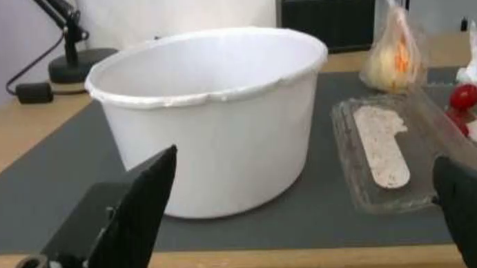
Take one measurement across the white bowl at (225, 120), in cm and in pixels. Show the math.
True size ~ 17.4 cm
Edge pixels: (114, 139), (312, 106)
Size in the image = sqrt((312 - 114)**2 + (139 - 106)**2) = 201 px
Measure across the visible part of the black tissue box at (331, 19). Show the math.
True size ~ 20.2 cm
Edge pixels: (277, 24), (373, 17)
Size in the image = sqrt((373 - 277)**2 + (24 - 17)**2) = 96 px
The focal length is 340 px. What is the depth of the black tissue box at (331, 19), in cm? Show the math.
Distance = focal length * true size / size in the image = 340 * 20.2 / 96 = 71.5 cm
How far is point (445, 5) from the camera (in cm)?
290.8
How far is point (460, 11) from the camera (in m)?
2.914
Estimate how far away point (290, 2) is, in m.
0.672
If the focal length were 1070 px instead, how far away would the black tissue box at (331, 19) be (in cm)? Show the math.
Distance = focal length * true size / size in the image = 1070 * 20.2 / 96 = 225.1 cm
